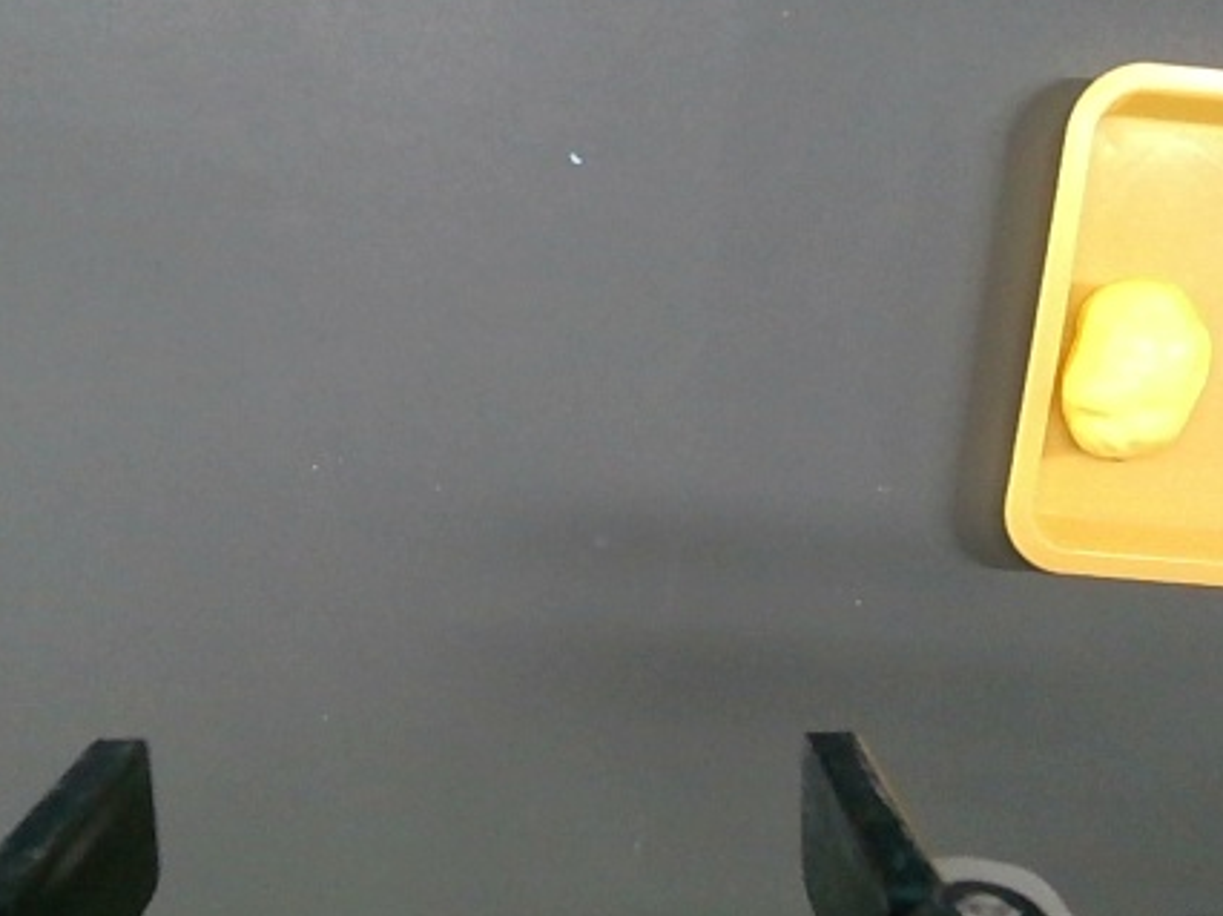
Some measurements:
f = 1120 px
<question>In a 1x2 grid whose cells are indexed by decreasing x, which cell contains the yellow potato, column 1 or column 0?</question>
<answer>column 0</answer>
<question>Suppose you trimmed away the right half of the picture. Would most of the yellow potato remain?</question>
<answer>no</answer>
